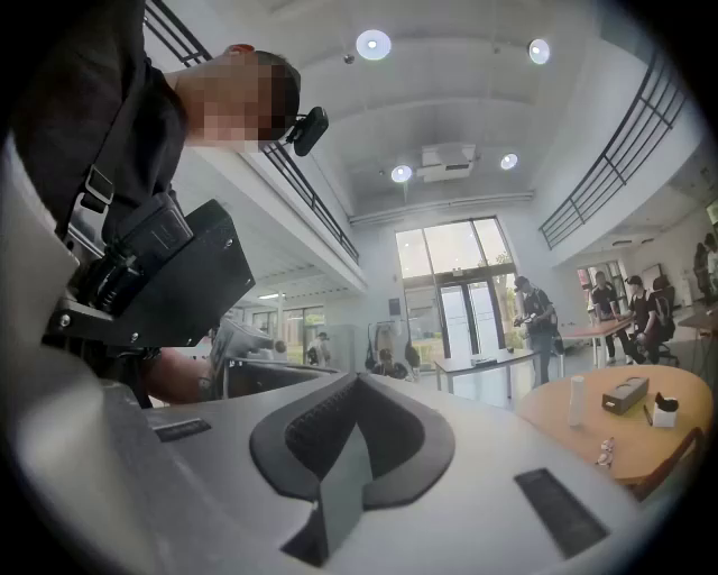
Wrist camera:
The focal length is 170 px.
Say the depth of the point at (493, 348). I'd estimate 4.42 metres.
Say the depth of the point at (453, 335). I'd estimate 4.87 metres.
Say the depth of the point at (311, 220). I'd estimate 2.38 metres.
